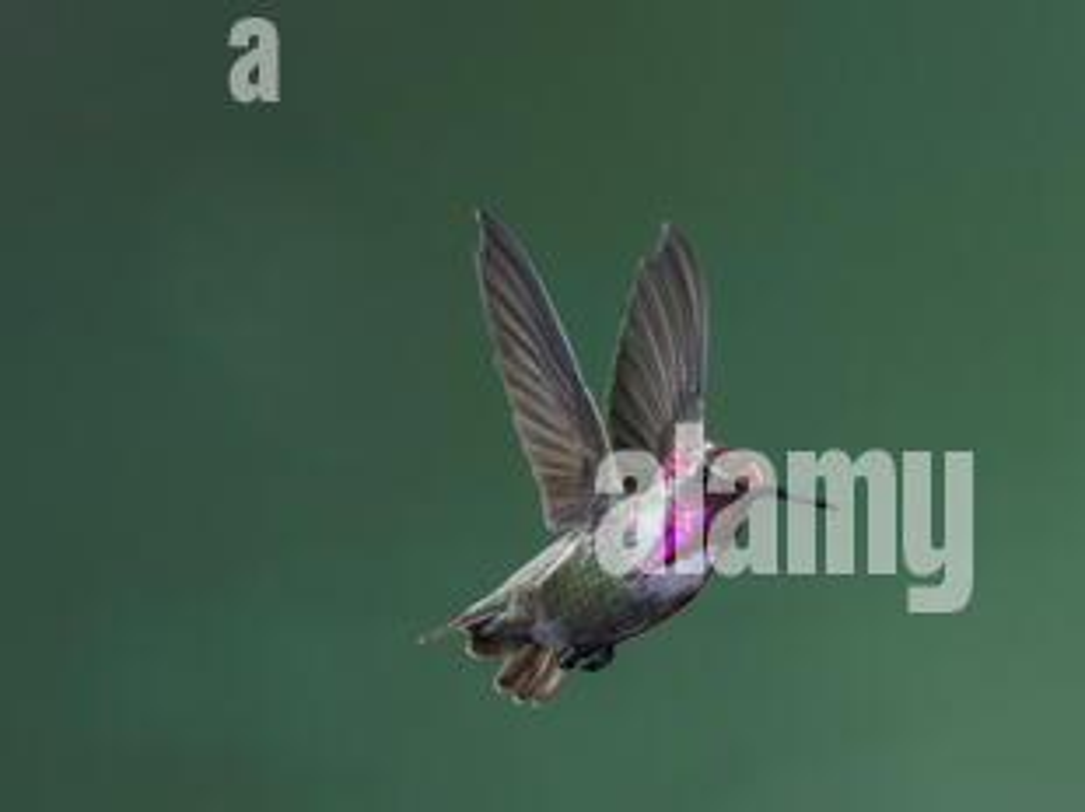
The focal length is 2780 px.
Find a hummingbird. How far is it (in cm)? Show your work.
Location: (575, 456)
Edges: (589, 670), (666, 225)
Span in the image = sqrt((666 - 589)^2 + (670 - 225)^2) = 452 px
True span: about 9.8 cm
Depth = focal length * true span / span in the image = 2780 * 9.8 / 452 = 60.3 cm
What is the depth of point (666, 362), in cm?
59.2
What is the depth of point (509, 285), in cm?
60.1
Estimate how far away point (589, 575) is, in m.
0.605
